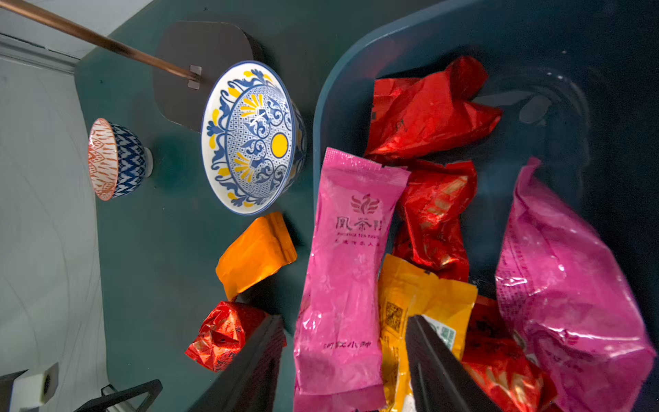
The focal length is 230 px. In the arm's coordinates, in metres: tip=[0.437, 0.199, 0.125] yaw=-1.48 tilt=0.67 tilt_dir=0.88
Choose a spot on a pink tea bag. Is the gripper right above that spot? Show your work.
Pink tea bag: pixel (351, 250)
Going straight down, the gripper lands at: (367, 300)
Offset right in the picture ≈ -0.009 m
Offset up in the picture ≈ 0.025 m
Picture right, in the arm's axes = (cos(yaw), sin(yaw)) = (cos(-1.48), sin(-1.48)) = (0.091, -0.996)
Picture up, in the arm's axes = (-sin(yaw), cos(yaw)) = (0.996, 0.091)
Move = offset right × picture right + offset up × picture up = -0.009 × (0.091, -0.996) + 0.025 × (0.996, 0.091) = (0.024, 0.011) m
Goal = tip + move = (0.437, 0.199) + (0.024, 0.011) = (0.461, 0.210) m
Length of the move = √(0.024² + 0.011²) = 0.026 m
Lined up (within 0.02 m)? 0.026 ≥ 0.02, so no
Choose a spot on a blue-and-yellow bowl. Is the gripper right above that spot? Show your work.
Blue-and-yellow bowl: pixel (252, 139)
Going straight down, the gripper lands at: (367, 300)
Offset right in the picture ≈ -0.144 m
Offset up in the picture ≈ 0.112 m
Picture right, in the arm's axes = (cos(yaw), sin(yaw)) = (cos(-1.48), sin(-1.48)) = (0.091, -0.996)
Picture up, in the arm's axes = (-sin(yaw), cos(yaw)) = (0.996, 0.091)
Move = offset right × picture right + offset up × picture up = -0.144 × (0.091, -0.996) + 0.112 × (0.996, 0.091) = (0.098, 0.154) m
Goal = tip + move = (0.437, 0.199) + (0.098, 0.154) = (0.535, 0.353) m
Length of the move = √(0.098² + 0.154²) = 0.183 m
Lined up (within 0.02 m)? 0.183 ≥ 0.02, so no
